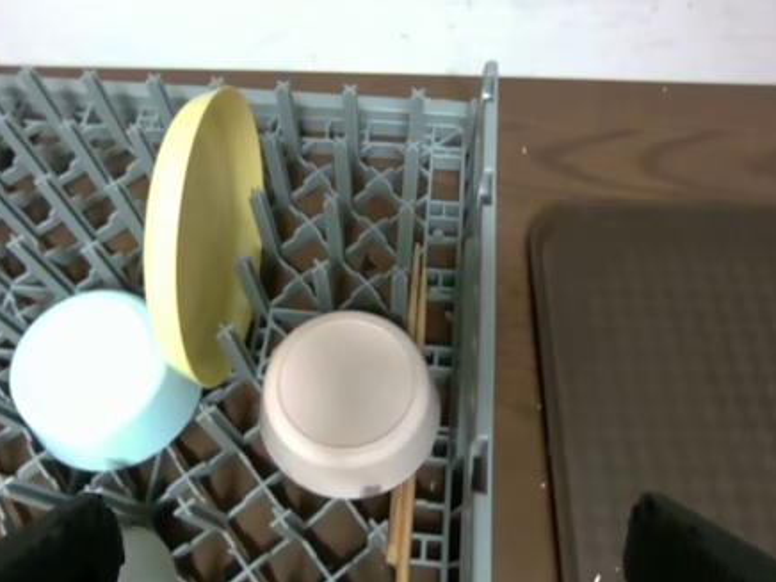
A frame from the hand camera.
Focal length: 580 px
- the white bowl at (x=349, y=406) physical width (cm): 10.5
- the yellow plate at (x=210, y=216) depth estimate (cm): 36.4
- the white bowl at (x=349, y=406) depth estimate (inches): 13.3
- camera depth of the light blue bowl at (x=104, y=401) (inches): 13.5
